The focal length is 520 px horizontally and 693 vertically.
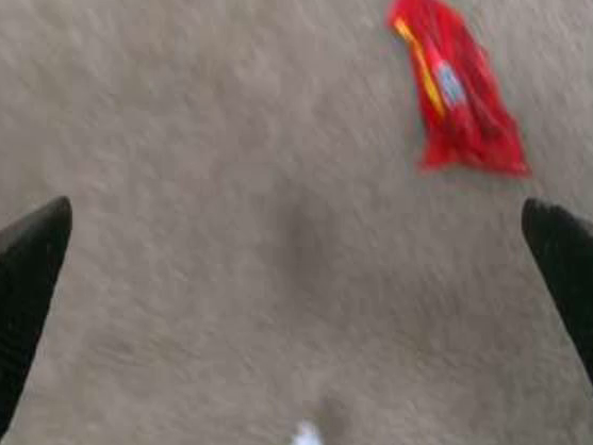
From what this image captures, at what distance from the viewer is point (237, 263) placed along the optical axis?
21.6 cm

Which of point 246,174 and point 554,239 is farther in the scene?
point 246,174

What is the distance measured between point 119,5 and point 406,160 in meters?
0.135

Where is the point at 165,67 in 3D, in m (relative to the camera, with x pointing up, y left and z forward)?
(0.051, 0.057, 0.222)

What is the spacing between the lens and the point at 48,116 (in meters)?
0.220

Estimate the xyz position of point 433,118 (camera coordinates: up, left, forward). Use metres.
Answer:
(0.033, -0.057, 0.221)

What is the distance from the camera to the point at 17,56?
0.728 feet

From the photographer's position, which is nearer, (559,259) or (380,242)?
(559,259)

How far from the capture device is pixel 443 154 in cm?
21.9

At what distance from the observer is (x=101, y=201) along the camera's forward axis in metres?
0.217

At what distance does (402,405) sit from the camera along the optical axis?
0.696 ft

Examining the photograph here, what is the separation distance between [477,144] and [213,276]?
0.381ft

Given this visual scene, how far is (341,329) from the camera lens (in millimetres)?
214

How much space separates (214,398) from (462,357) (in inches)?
3.95

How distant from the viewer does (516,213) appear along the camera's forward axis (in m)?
0.218

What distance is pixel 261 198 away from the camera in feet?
0.714

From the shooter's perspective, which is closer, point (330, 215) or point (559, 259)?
point (559, 259)

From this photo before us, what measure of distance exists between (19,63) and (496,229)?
21.2cm

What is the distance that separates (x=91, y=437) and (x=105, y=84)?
0.370 ft

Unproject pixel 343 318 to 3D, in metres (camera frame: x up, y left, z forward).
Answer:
(-0.029, -0.019, 0.214)

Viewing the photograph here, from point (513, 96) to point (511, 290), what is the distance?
0.197 feet
